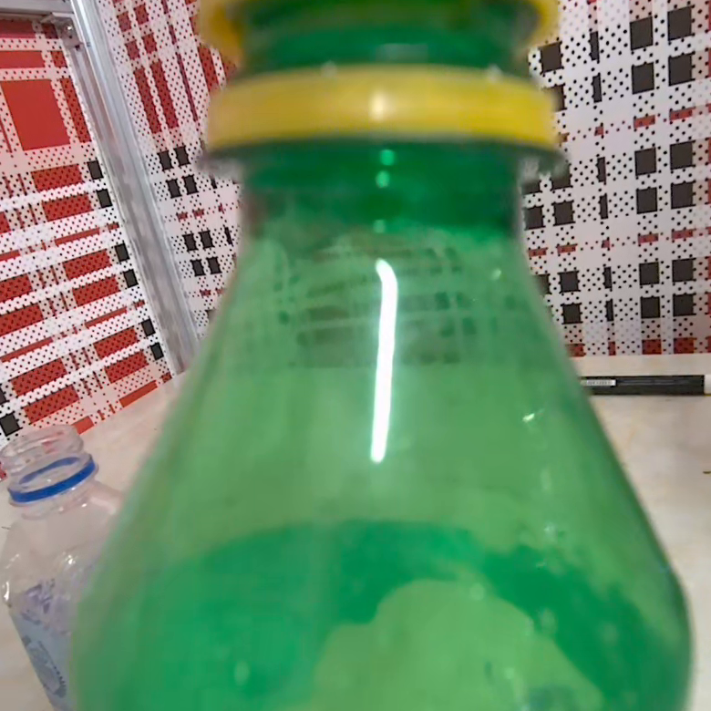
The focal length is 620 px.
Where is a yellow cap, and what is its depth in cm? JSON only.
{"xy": [255, 98], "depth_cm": 5.9}
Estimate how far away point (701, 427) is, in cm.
46.9
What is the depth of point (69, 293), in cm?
78.8
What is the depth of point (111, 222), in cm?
83.7
